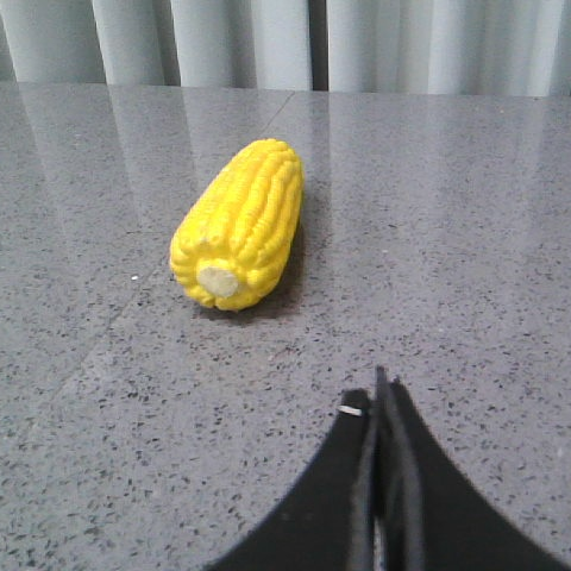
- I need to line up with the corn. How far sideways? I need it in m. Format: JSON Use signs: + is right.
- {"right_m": -0.062}
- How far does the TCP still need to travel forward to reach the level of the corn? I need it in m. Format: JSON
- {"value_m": 0.141}
